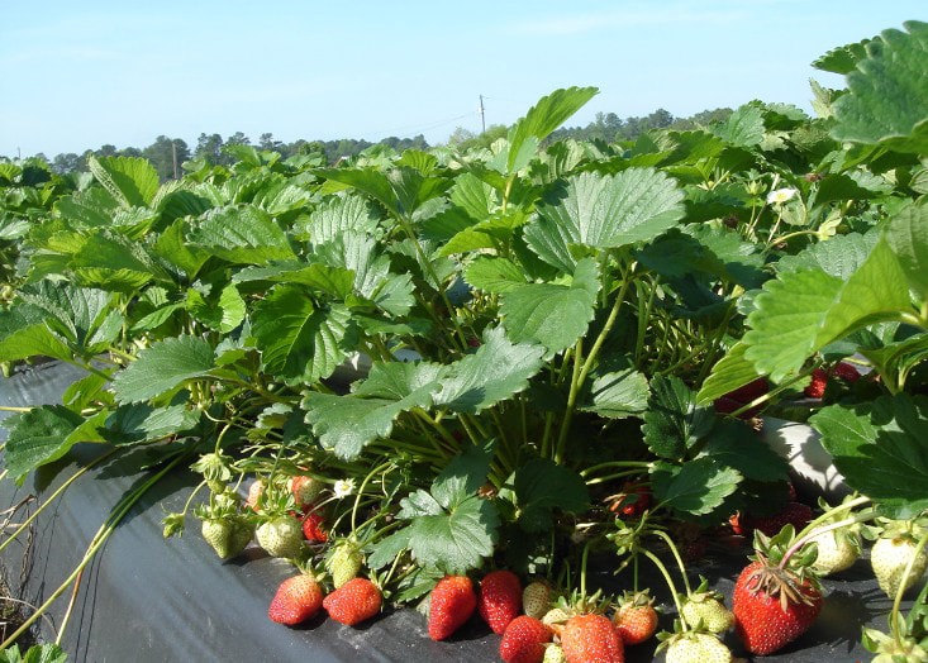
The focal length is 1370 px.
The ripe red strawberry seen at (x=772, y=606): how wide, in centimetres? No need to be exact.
Around 4cm, I'd say.
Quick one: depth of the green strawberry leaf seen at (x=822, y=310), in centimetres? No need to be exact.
50cm or so.
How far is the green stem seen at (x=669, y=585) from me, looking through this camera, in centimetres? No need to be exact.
Estimated at 66cm.
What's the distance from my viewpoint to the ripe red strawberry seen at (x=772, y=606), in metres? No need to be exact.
It's 0.60m away.
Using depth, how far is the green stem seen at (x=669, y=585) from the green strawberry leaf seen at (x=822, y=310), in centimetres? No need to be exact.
21cm or so.
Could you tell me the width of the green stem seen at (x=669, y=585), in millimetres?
3mm wide.
